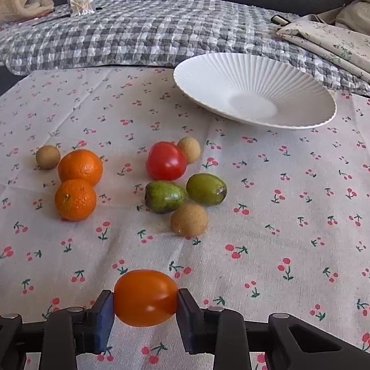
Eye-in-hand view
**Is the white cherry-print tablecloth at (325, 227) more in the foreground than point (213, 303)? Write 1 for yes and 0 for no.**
0

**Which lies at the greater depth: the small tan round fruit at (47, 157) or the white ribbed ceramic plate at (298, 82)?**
The white ribbed ceramic plate

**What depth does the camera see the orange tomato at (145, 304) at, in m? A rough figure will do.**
0.13 m

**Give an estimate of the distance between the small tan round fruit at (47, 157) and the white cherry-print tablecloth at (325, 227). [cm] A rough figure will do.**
29 cm

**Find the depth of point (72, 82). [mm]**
471 mm

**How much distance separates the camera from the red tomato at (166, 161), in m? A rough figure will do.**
0.28 m

